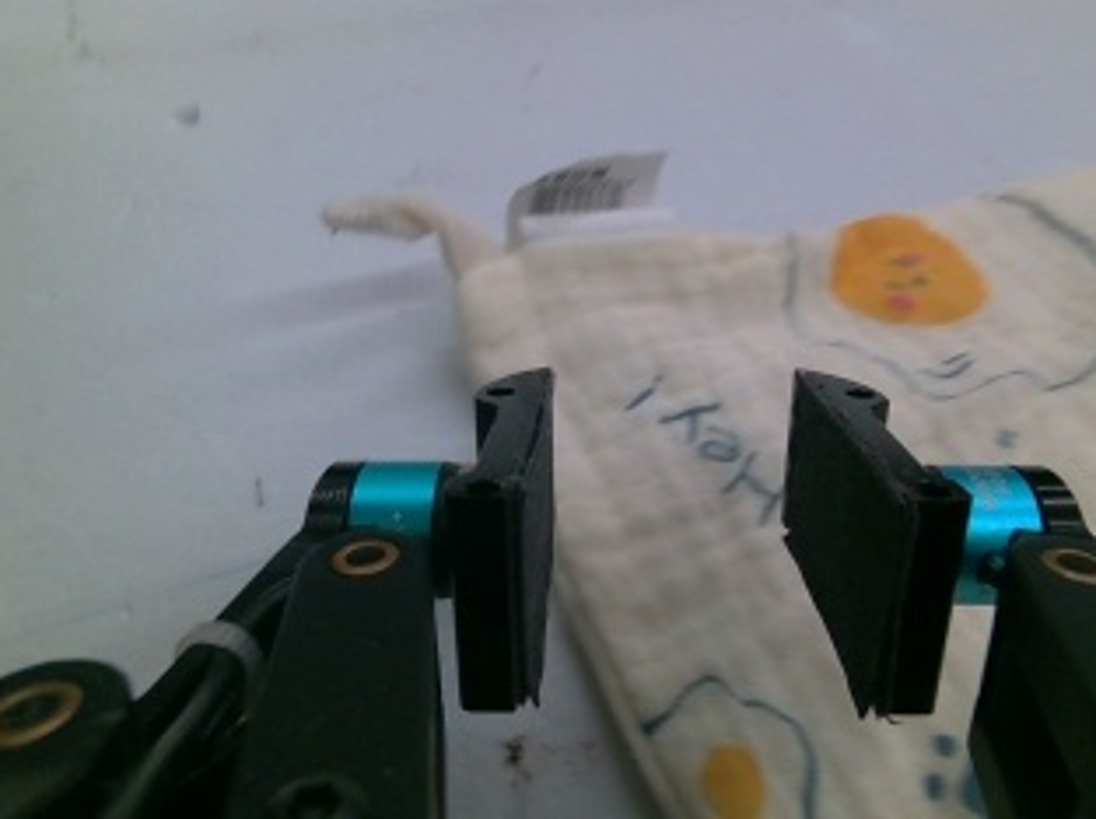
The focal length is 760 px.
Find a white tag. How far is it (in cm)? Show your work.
Pixel: (586, 197)
Opposite edges: (510, 209), (652, 188)
Size in the image = √((652 - 510)² + (209 - 188)²) = 144 px
Actual size ≈ 3.6 cm
Depth = focal length × actual size / size in the image = 760 × 3.6 / 144 = 19.0 cm
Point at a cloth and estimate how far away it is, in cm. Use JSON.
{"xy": [1087, 320], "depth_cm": 17.7}
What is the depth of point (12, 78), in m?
0.18
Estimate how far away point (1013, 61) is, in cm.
24.6
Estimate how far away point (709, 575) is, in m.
0.13
